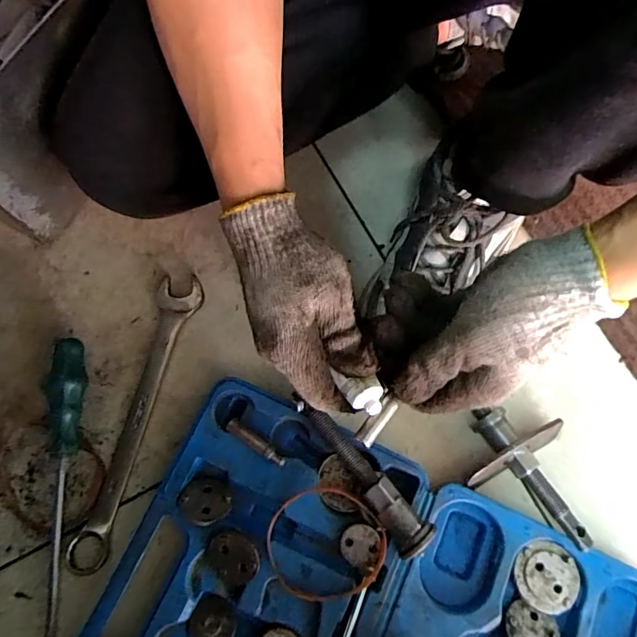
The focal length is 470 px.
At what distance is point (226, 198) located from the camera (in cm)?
30.5

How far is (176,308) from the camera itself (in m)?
0.44

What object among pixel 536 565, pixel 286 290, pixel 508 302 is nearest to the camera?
pixel 508 302

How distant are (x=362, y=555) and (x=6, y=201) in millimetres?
398

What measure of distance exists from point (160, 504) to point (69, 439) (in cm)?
9.3

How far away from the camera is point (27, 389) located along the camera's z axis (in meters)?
0.42

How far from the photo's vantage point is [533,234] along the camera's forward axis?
470 millimetres

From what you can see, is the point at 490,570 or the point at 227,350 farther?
the point at 227,350

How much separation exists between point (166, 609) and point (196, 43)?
388 millimetres

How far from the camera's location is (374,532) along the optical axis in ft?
1.18

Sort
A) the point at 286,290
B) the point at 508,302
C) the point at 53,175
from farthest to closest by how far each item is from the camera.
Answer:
the point at 53,175 → the point at 286,290 → the point at 508,302

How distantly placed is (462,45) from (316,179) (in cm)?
22.3

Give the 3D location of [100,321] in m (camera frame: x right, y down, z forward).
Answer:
(-0.202, 0.003, 0.437)

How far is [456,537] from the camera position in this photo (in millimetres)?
388

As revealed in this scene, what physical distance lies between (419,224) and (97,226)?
0.31m

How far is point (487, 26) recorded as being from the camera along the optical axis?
48.6 cm

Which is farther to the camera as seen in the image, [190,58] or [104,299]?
[104,299]

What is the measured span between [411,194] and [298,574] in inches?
14.16

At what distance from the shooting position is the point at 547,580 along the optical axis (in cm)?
36.5

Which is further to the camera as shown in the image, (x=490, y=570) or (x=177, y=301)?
(x=177, y=301)

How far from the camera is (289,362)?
0.29 m

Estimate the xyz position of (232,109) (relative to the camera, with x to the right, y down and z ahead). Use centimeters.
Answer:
(-5.3, -12.9, 29.0)

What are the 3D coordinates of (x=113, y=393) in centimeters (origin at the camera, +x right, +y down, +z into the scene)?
(-18.2, 6.7, 41.8)
